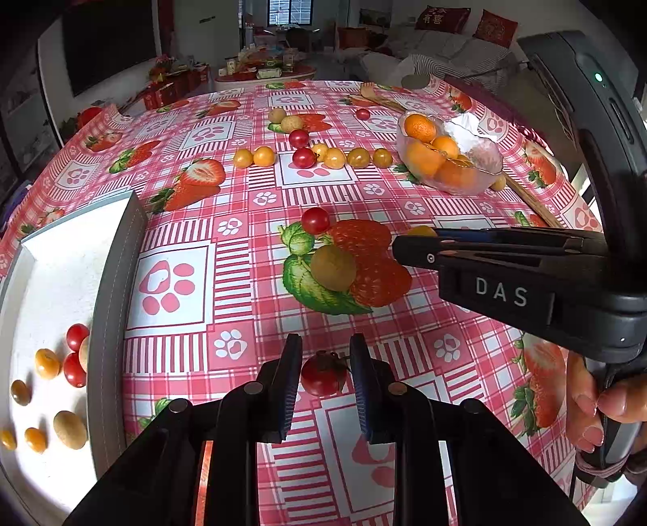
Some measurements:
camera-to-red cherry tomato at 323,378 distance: 11 cm
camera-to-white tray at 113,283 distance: 12 cm
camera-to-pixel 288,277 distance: 16 cm
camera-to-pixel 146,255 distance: 16 cm
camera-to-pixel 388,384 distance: 8 cm
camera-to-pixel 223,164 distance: 23 cm
